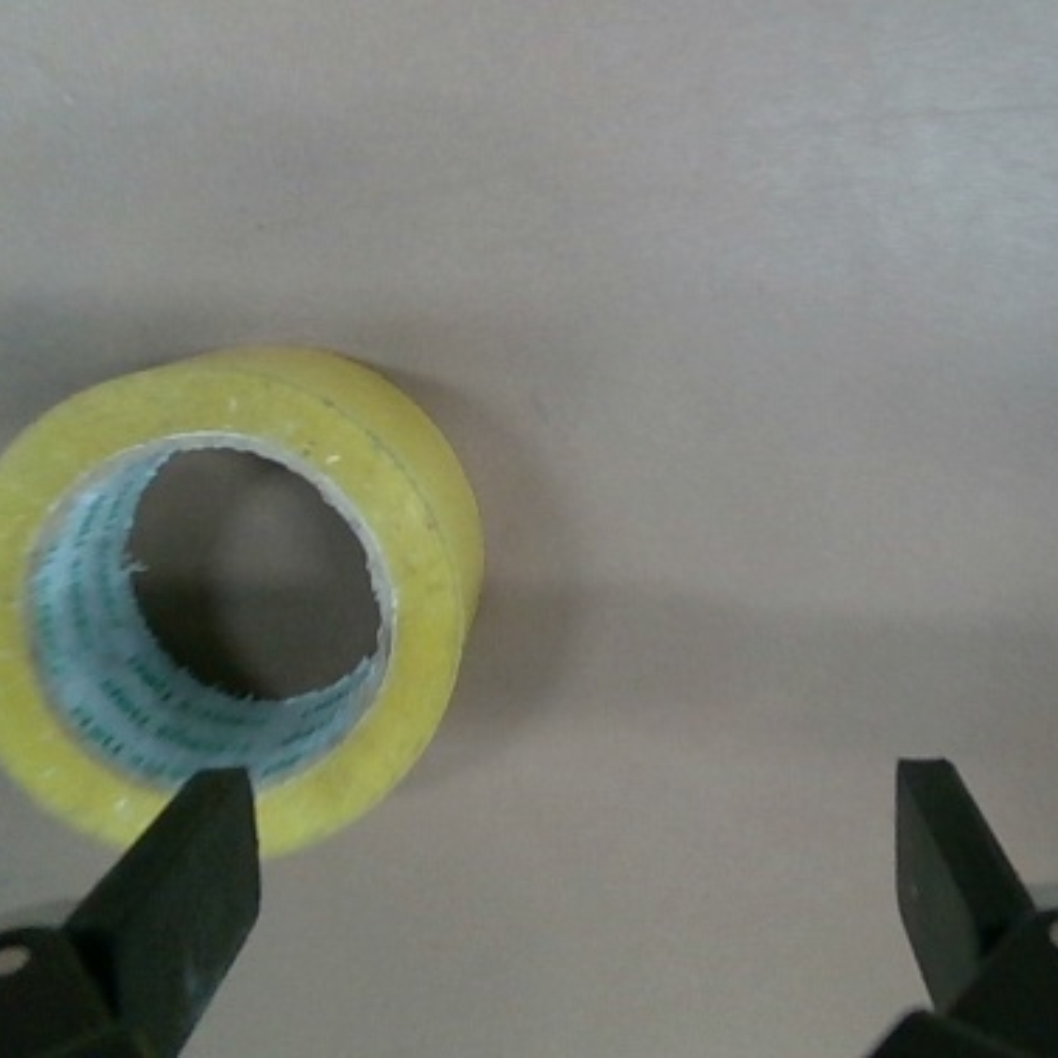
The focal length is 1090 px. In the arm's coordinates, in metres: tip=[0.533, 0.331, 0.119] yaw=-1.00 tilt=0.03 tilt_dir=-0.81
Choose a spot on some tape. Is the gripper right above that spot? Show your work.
Tape: pixel (88, 713)
Spot straight below the gripper: (589, 573)
Gap right in the picture ~ -0.111 m
Gap up in the picture ~ -0.020 m
Picture right, in the arm's axes = (cos(yaw), sin(yaw)) = (cos(-1.00), sin(-1.00)) = (0.540, -0.841)
Picture up, in the arm's axes = (-sin(yaw), cos(yaw)) = (0.841, 0.540)
Move = gap right * picture right + gap up * picture up = -0.111 * (0.540, -0.841) + (-0.020) * (0.841, 0.540) = (-0.077, 0.083) m
New position = tip + move = (0.533, 0.331) + (-0.077, 0.083) = (0.456, 0.414) m
Distance to move = sqrt((-0.077)**2 + 0.083**2) = 0.113 m
Lined up (within 0.02 m)? 0.113 >= 0.02, so no
